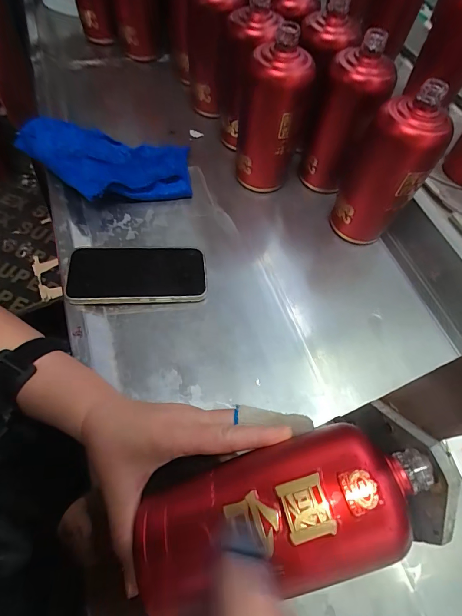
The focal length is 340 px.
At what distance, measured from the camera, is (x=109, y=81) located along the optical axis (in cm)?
56.2

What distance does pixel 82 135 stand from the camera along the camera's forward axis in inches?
18.34

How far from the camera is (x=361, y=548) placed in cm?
19.9

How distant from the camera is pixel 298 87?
1.304 ft

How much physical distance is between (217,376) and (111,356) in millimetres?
113

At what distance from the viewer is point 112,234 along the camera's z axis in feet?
1.424

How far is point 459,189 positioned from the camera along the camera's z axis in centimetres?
50.4

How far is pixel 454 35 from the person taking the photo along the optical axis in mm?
492

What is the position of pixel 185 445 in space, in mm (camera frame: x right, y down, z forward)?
(-32, 97, 241)

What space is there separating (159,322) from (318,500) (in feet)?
0.833

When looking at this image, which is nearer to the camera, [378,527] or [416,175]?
[378,527]

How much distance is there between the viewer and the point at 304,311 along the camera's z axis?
635 millimetres

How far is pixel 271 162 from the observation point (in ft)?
1.476

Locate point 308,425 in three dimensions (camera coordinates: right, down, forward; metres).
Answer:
(0.057, 0.087, 0.253)

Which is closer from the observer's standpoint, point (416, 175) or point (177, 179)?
point (416, 175)

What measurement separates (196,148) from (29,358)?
397mm

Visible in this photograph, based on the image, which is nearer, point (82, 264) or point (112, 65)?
point (82, 264)

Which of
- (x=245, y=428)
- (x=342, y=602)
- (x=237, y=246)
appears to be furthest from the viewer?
(x=237, y=246)

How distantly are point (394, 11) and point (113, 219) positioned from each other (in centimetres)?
57.9

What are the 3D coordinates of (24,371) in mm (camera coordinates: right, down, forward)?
(-172, 53, 285)

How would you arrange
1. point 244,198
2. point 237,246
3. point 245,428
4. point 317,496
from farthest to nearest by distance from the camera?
point 244,198 > point 237,246 > point 245,428 > point 317,496

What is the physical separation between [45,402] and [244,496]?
0.183 m

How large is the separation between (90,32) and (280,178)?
434 mm
